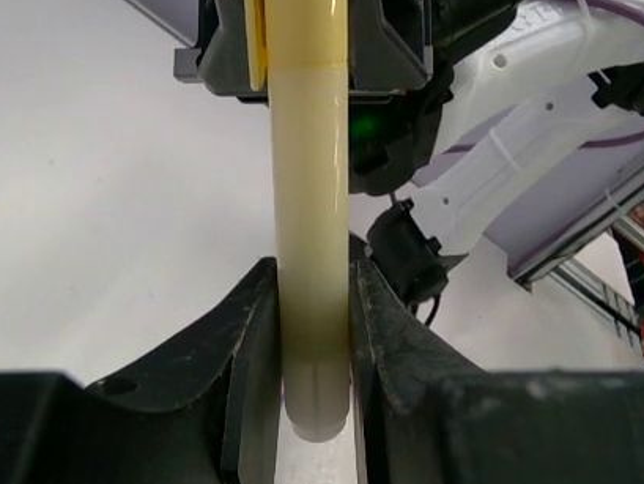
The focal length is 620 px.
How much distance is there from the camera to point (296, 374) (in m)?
0.115

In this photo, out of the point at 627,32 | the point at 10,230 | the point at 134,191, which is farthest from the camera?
the point at 134,191

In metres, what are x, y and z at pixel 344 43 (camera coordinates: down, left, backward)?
(-0.034, -0.004, -0.102)

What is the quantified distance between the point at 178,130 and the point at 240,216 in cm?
12.3

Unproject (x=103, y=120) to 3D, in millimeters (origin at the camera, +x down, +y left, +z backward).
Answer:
(-122, 219, -617)

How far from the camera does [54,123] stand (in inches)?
22.68

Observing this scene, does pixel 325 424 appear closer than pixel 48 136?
Yes

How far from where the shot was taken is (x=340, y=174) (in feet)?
0.359

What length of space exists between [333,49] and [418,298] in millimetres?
492

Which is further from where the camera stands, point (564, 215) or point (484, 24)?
point (564, 215)

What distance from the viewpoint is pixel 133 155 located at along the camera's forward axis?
0.614 metres

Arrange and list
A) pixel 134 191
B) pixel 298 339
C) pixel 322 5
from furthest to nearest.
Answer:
pixel 134 191 > pixel 298 339 > pixel 322 5

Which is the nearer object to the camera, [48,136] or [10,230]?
[10,230]

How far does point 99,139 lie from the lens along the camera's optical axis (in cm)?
59.8

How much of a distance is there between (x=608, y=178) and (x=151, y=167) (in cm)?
59.7

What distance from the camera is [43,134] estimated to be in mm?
561

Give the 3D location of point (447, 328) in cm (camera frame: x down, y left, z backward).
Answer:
(10.3, -15.1, -74.1)

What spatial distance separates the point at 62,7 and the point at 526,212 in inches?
26.01

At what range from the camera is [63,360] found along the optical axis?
1.473ft

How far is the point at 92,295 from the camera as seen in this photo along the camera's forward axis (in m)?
0.494

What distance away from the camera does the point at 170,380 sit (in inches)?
3.04

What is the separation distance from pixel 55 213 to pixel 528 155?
0.392 m

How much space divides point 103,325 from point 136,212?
0.415ft
